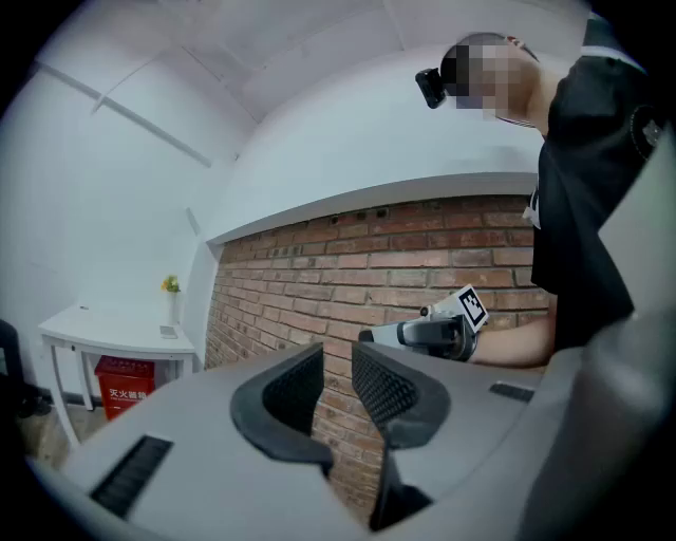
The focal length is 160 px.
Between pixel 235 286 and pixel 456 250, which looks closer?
pixel 456 250

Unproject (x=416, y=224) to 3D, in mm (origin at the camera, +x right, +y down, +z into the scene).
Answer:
(252, -141, 465)

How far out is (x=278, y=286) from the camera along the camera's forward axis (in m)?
0.68

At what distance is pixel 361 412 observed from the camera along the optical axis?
387 millimetres

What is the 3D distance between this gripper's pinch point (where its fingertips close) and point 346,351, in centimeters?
41.3

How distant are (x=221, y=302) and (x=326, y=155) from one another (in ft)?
3.48

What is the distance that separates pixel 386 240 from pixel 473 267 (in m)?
0.27

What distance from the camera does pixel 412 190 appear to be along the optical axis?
0.40 m

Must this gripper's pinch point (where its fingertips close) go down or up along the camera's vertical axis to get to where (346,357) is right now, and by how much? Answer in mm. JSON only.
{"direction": "down", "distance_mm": 225}

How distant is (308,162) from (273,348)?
793 mm

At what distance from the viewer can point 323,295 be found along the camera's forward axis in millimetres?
557

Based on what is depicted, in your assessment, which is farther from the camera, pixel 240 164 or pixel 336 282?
pixel 240 164

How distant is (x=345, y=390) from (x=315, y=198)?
0.63 metres

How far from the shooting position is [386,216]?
52.3 centimetres

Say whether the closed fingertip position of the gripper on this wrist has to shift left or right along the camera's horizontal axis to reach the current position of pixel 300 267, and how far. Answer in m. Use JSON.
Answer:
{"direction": "left", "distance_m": 0.158}

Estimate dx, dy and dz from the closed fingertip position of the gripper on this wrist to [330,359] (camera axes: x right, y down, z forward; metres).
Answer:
(-0.031, 0.246, 0.374)

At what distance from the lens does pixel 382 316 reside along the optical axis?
0.45 metres

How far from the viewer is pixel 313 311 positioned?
56.2 cm

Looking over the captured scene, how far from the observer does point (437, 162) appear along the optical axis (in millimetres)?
331

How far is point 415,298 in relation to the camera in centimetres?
41.6

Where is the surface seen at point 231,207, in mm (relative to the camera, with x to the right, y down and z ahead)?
(-673, -395, 877)

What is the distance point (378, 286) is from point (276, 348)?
48.1cm

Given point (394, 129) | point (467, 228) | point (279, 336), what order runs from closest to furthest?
point (467, 228) < point (394, 129) < point (279, 336)

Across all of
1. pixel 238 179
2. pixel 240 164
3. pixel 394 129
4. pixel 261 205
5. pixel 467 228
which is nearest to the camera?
pixel 467 228

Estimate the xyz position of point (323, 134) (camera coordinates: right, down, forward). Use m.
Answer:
(-0.062, -0.625, 0.610)

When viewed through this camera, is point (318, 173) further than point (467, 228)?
Yes

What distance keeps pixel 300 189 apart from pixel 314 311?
455mm
